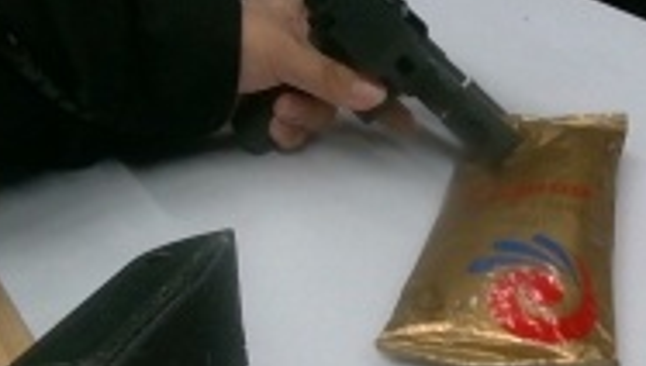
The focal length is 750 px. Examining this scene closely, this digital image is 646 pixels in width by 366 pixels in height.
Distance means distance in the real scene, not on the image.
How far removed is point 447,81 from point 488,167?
0.161ft

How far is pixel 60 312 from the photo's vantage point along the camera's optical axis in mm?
346

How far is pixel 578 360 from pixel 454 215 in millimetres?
101

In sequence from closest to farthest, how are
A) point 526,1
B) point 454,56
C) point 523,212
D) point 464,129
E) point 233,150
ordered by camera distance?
point 523,212, point 464,129, point 233,150, point 454,56, point 526,1

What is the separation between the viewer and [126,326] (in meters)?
0.072

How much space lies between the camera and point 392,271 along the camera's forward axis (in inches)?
13.90

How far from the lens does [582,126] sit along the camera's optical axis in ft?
1.318

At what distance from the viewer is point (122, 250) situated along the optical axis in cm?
38.1

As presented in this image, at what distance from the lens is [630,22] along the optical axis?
0.587 meters

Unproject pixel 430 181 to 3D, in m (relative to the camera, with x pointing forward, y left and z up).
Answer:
(0.414, -0.060, 0.001)

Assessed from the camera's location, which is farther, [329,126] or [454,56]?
[454,56]

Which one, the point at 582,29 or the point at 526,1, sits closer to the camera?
the point at 582,29

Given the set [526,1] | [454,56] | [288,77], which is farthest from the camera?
[526,1]

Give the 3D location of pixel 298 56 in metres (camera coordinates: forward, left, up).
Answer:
(0.410, 0.011, 0.066)

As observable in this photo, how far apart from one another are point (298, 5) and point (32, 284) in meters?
0.194

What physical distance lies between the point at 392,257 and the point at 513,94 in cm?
18.7

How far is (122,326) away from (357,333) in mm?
256

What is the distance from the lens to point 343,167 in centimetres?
43.0

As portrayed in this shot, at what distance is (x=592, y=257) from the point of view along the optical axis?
32.0 cm

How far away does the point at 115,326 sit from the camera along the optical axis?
2.85 inches

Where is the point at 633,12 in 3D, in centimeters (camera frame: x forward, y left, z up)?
(171.1, -73.4, 40.8)

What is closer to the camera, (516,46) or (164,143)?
(164,143)

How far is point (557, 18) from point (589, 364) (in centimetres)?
38.9
